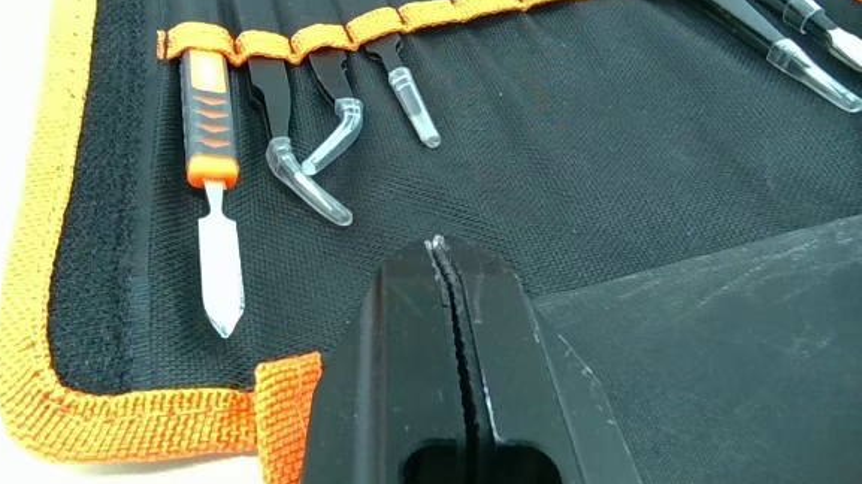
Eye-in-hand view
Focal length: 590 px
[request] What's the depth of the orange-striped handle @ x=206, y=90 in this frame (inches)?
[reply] 5.0
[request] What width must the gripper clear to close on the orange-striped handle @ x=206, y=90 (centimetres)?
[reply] 1.0
